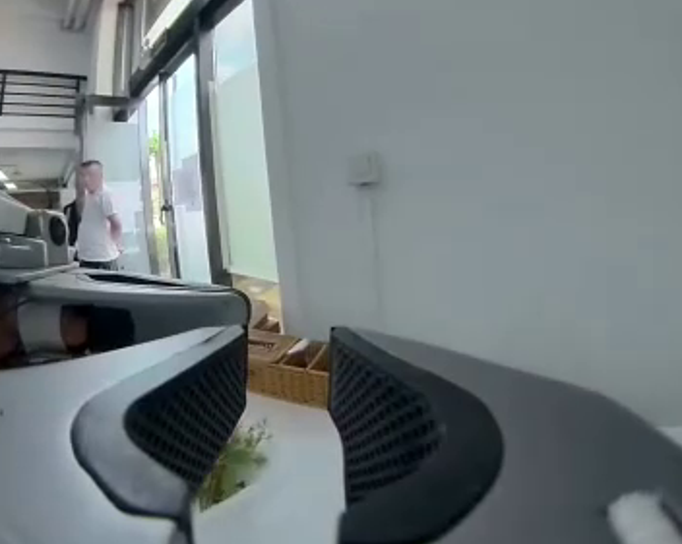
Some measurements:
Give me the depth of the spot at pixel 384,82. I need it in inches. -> Close to 25.0in.
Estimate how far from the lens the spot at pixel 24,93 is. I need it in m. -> 2.291m or so.
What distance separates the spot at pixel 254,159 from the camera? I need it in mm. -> Maybe 1441mm.
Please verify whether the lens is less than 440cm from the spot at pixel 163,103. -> yes
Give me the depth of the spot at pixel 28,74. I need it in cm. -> 221.0cm from the camera.
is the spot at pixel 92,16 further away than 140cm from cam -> yes
